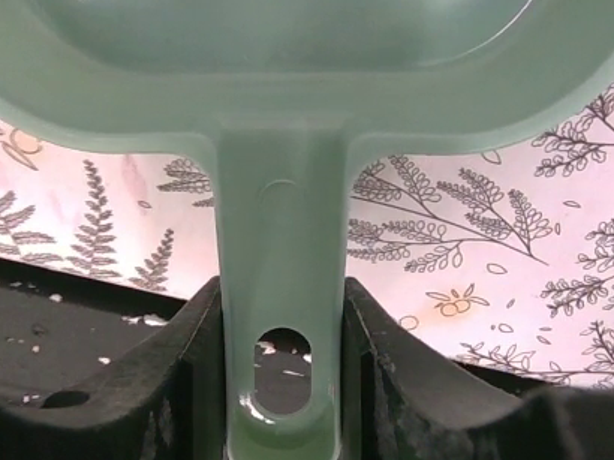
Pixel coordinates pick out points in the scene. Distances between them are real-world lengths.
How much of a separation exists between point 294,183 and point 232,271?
0.023 m

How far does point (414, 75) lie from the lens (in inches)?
5.24

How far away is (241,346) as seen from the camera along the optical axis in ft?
0.419

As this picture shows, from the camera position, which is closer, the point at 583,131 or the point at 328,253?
the point at 328,253

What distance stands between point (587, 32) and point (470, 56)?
0.026 m

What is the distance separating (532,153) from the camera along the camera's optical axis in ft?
0.506

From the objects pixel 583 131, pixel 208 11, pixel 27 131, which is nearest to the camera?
pixel 27 131

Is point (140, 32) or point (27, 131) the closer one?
point (27, 131)

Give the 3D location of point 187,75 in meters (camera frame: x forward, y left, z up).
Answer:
(0.132, 0.027, 0.035)

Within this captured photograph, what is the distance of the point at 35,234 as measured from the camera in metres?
0.159

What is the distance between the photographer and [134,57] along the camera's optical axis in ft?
0.428

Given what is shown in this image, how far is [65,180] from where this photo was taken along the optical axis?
0.494ft

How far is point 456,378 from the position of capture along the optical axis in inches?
3.35

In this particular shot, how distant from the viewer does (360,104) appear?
123mm

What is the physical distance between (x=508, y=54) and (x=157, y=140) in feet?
0.254

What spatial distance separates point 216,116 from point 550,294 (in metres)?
0.118

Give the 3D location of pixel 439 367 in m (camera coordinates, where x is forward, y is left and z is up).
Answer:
(0.089, -0.020, -0.021)

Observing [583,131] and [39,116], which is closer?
[39,116]

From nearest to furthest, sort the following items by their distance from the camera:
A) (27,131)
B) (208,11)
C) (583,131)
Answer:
(27,131) → (208,11) → (583,131)

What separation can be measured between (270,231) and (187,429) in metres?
0.041

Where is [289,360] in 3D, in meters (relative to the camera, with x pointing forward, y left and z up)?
(0.184, 0.005, -0.041)

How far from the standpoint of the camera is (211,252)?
164 mm

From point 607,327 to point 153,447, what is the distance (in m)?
0.160
